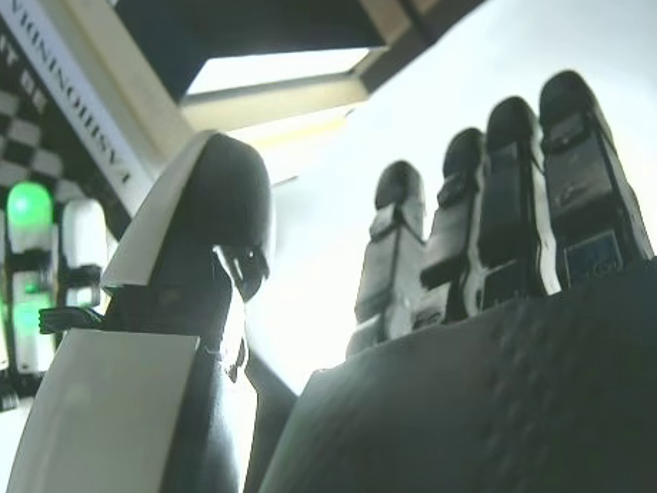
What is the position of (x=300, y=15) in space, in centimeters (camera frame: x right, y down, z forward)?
(-1.4, -12.5, 26.5)

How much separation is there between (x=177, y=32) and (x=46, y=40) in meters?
0.086

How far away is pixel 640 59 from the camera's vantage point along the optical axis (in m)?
0.349

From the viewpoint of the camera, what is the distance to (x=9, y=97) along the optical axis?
11.50 inches

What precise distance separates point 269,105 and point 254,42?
0.137 ft

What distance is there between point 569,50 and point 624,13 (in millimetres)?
47

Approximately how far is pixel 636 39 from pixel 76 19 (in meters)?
0.379

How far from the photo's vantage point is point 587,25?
363 millimetres

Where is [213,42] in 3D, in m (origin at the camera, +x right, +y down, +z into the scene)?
(-0.049, -0.089, 0.218)

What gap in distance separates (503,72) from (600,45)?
8.1cm

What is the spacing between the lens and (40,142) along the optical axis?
29.1 cm

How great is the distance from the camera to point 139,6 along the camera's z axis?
225 millimetres

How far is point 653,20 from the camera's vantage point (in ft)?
1.107

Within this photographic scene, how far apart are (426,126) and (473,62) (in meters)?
0.076

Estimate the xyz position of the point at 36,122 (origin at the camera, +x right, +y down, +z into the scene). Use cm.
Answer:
(-15.9, -6.8, 28.7)

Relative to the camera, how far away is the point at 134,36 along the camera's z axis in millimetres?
231

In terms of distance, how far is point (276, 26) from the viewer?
24.8 cm

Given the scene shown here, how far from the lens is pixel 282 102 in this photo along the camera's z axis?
28.0 cm
